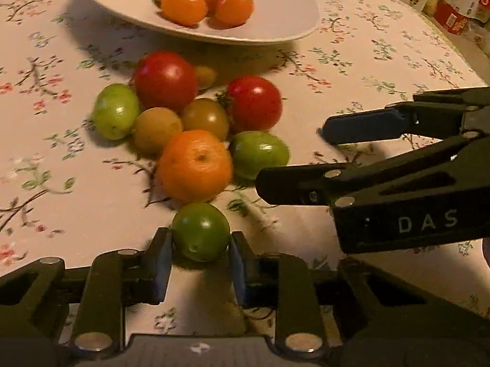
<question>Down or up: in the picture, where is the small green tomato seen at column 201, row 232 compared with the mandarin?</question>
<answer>Down</answer>
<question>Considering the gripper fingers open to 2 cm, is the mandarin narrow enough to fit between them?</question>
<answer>No</answer>
